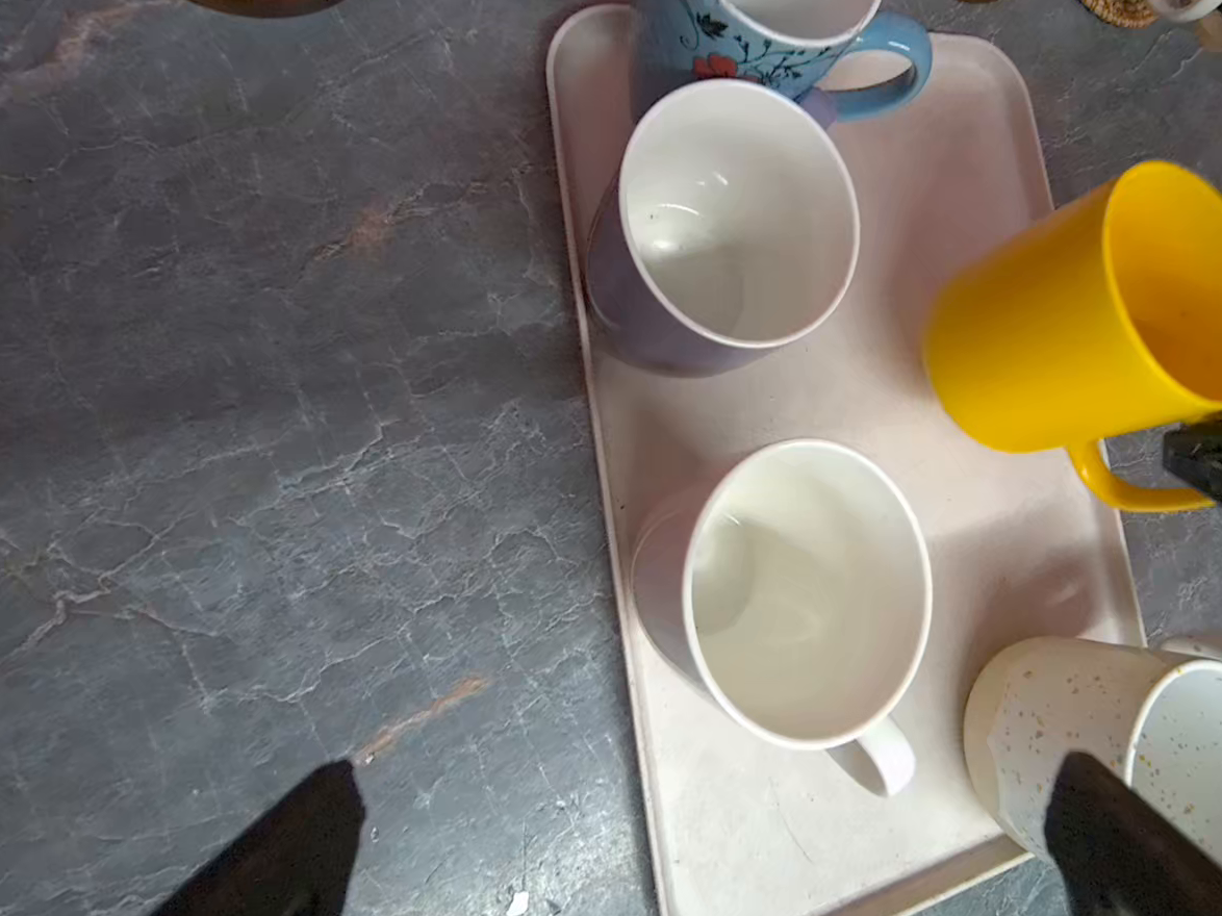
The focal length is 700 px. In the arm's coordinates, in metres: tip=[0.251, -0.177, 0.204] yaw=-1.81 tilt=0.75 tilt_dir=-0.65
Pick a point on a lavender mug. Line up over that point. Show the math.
Lavender mug: at (722, 243)
Spot straight below the gripper: (530, 636)
Offset right in the image ~ 0.075 m
Offset up in the image ~ 0.156 m
Image right, in the arm's axes = (cos(yaw), sin(yaw)) = (cos(-1.81), sin(-1.81)) = (-0.237, -0.972)
Image up, in the arm's axes = (-sin(yaw), cos(yaw)) = (0.972, -0.237)
Move = offset right * image right + offset up * image up = 0.075 * (-0.237, -0.972) + 0.156 * (0.972, -0.237) = (0.134, -0.110) m
New position = tip + move = (0.251, -0.177) + (0.134, -0.110) = (0.385, -0.287) m
Distance to move = sqrt(0.134**2 + (-0.110)**2) = 0.173 m
Lined up before the move (within 0.02 m)? 0.173 >= 0.02, so no
